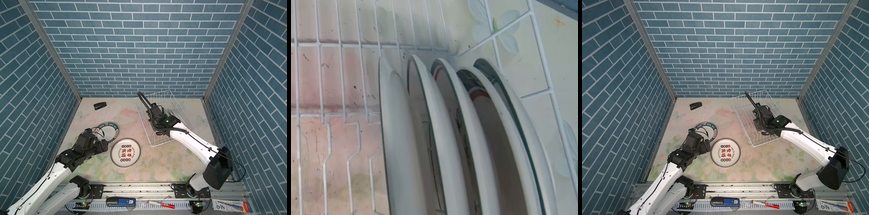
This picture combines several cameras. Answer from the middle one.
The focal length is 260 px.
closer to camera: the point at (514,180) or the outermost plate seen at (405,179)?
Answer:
Looking at the point at (514,180) and the outermost plate seen at (405,179), the camera sits closer to the outermost plate seen at (405,179).
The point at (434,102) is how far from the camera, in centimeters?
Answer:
The point at (434,102) lies at roughly 16.1 cm from the camera.
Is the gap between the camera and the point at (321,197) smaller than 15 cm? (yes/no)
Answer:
No.
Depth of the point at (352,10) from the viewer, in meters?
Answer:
Relative to the camera, the point at (352,10) sits at a depth of 0.342 m.
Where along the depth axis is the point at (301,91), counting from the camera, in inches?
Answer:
The point at (301,91) sits 11.1 in from the camera.
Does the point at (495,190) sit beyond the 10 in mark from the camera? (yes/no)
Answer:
No.
